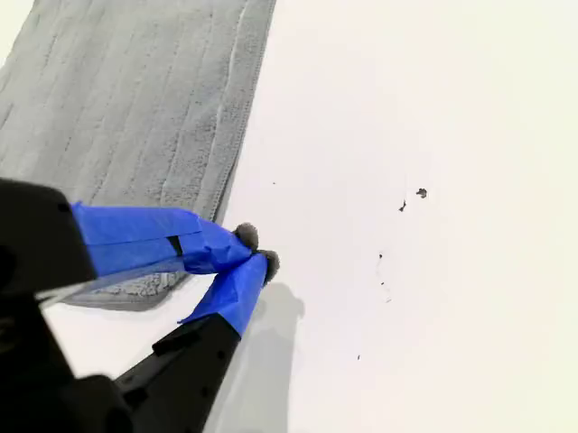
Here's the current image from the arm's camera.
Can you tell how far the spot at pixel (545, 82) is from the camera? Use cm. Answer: 14.5 cm
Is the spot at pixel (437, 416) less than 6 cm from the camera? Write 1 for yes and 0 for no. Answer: 0
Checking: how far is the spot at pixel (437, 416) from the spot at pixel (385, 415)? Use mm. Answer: 17 mm
